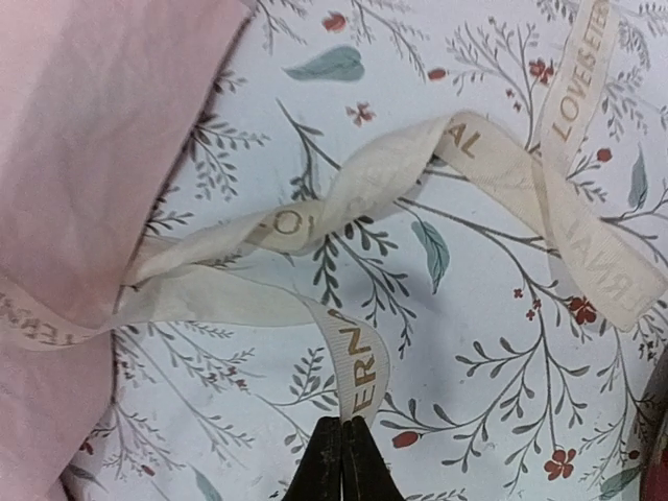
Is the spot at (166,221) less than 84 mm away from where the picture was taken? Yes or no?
No.
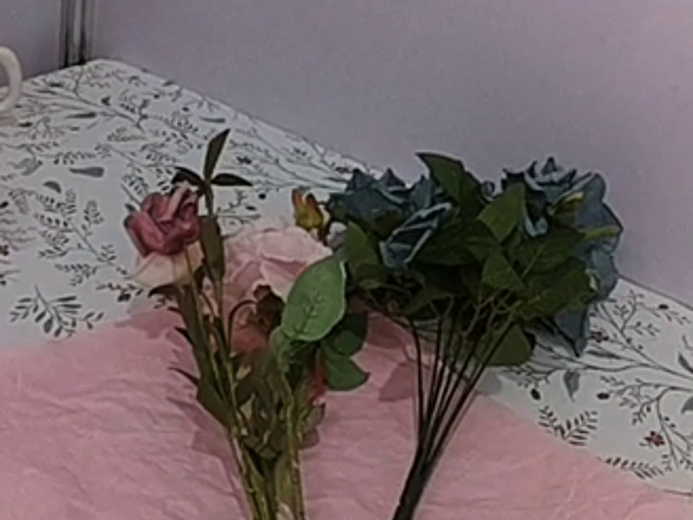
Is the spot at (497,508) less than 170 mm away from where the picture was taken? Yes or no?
No.
